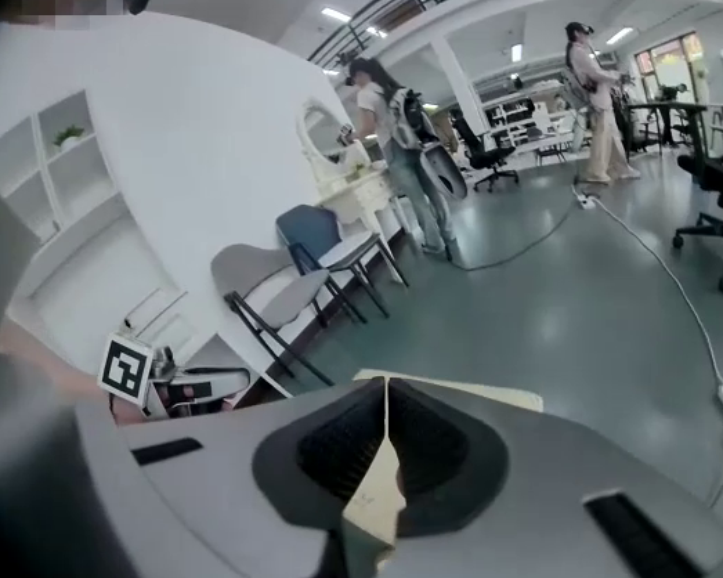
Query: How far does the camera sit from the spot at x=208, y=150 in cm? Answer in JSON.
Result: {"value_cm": 107.2}
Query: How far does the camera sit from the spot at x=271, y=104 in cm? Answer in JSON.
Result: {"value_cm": 136.3}
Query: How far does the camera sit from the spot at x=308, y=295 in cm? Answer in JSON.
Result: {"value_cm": 93.0}
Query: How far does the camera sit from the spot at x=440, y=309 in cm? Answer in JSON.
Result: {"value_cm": 111.7}
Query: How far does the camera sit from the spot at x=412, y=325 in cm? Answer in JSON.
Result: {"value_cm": 112.2}
